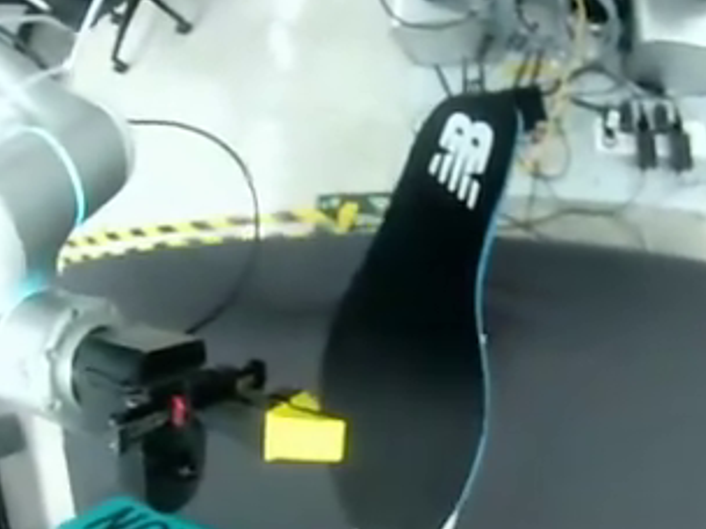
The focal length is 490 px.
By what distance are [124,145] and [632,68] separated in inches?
42.12

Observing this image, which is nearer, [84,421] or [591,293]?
[84,421]

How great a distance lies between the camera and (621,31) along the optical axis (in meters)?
0.93

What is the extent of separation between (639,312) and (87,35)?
281.4cm

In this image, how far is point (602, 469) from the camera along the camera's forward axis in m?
0.40

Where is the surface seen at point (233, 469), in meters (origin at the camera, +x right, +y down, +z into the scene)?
(-0.163, 0.256, 0.585)

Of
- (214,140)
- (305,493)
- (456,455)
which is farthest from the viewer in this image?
(214,140)

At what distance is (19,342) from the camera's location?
29.5cm

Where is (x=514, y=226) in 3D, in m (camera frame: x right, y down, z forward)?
(0.385, -0.102, 1.150)

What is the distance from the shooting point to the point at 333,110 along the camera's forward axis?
146.5 centimetres

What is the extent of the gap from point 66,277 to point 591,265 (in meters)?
0.82

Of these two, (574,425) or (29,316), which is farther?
(574,425)

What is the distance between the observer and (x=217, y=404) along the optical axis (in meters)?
0.26

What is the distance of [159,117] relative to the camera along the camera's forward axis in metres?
1.81

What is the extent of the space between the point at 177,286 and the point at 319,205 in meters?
0.84

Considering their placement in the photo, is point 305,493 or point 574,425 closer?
point 574,425

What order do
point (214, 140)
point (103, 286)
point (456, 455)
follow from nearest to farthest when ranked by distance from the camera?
point (456, 455) < point (103, 286) < point (214, 140)

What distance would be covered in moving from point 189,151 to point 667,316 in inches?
65.56

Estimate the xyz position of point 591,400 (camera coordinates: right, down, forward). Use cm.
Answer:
(22.6, 12.4, 41.5)

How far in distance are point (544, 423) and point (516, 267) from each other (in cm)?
15.6

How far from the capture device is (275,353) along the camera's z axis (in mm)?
568

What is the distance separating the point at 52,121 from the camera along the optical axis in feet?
1.04

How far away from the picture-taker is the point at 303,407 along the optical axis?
10.09 inches
